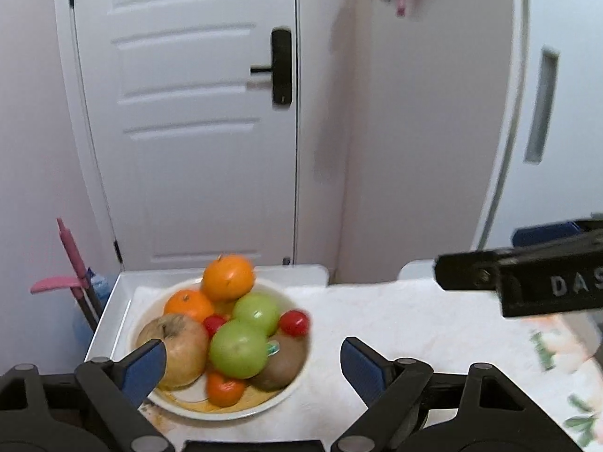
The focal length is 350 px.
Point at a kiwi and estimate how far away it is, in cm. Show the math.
Position in the image: (282, 369)
Edge pixels: (267, 391), (293, 337)
Apparent size = √((293 - 267)² + (391 - 337)²) = 60 px
Physical size ≈ 5.8 cm
Depth = focal length · physical size / apparent size = 350 · 5.8 / 60 = 33.8 cm
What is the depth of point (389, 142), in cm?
83.4
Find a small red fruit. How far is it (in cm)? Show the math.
Position in the image: (295, 322)
Edge pixels: (279, 321), (309, 325)
Apparent size = √((309 - 279)² + (325 - 321)²) = 30 px
Physical size ≈ 3.2 cm
Depth = focal length · physical size / apparent size = 350 · 3.2 / 30 = 37.3 cm
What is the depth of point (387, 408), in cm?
7.3
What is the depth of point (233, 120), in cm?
113.8
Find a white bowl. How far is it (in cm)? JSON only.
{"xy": [196, 392], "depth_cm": 32.9}
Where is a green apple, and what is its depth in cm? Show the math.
Position in the image: (238, 351)
Edge pixels: (214, 334), (264, 366)
Apparent size = √((264 - 214)² + (366 - 334)²) = 59 px
Physical size ≈ 5.2 cm
Depth = focal length · physical size / apparent size = 350 · 5.2 / 59 = 30.8 cm
